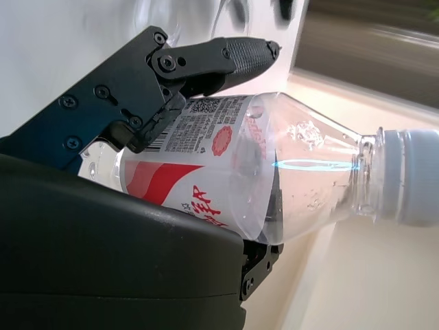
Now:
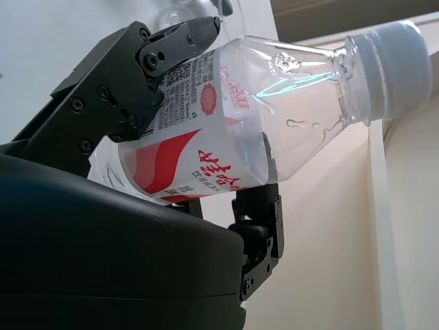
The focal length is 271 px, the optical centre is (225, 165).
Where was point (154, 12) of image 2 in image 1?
out of view
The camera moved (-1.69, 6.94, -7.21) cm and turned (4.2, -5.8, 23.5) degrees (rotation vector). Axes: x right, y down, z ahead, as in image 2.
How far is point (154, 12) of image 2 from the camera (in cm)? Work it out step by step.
Same point in image 1: out of view, so can't triangulate
Estimated depth ≈ 31.8 cm
